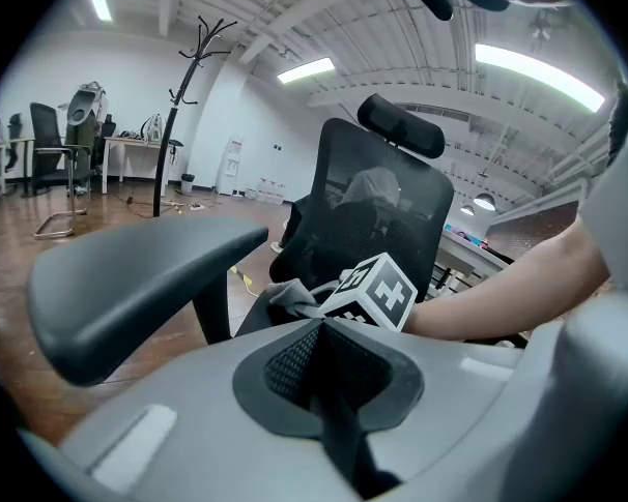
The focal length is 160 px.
What depth does the camera see the headrest @ x=401, y=125 at, in inches? Roughly is fine.
approx. 17in
What's the straight distance from point x=377, y=189 over to the headrest @ x=401, y=125, in inches? Roughly is fine.
approx. 13in
between point x=377, y=189 and point x=222, y=154 which is further from camera
point x=222, y=154
Distance from camera: which is greater, point x=246, y=263 or point x=360, y=330?
point x=246, y=263
